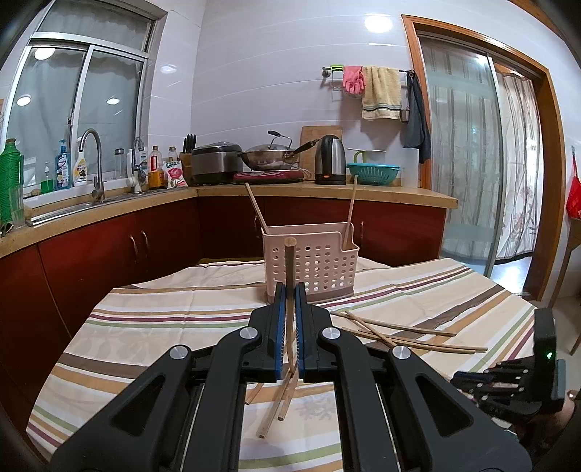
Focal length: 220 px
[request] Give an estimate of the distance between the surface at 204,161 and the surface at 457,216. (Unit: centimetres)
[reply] 170.5
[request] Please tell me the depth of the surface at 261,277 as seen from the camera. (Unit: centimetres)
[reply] 54.8
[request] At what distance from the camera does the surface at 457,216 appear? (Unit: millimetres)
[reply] 1296
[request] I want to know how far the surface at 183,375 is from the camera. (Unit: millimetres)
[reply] 50
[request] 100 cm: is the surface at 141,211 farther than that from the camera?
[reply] nope
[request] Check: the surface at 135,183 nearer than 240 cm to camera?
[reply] yep
